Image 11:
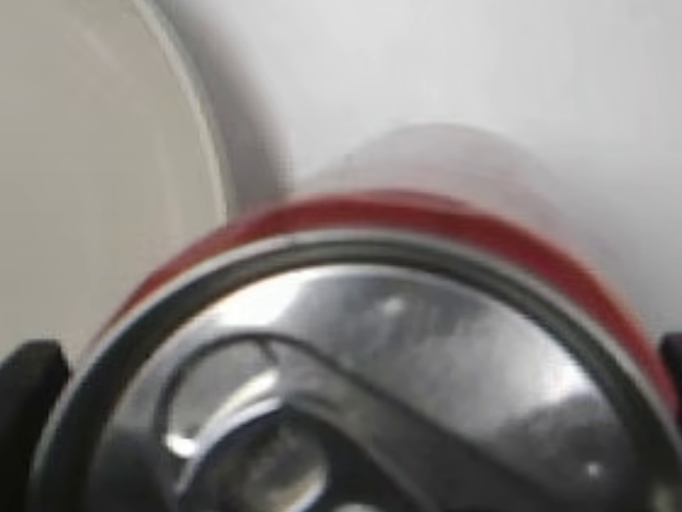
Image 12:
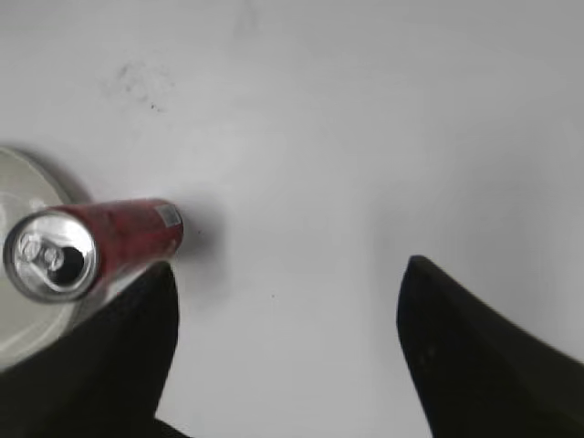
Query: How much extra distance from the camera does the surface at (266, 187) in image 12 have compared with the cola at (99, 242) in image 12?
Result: Just about 12.9 centimetres.
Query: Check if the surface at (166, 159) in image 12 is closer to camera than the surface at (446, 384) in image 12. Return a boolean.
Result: false
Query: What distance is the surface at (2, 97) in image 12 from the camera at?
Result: Around 39.5 centimetres.
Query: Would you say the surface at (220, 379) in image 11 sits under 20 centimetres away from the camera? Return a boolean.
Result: true
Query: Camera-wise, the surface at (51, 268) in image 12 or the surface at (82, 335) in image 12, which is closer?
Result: Closer: the surface at (82, 335) in image 12
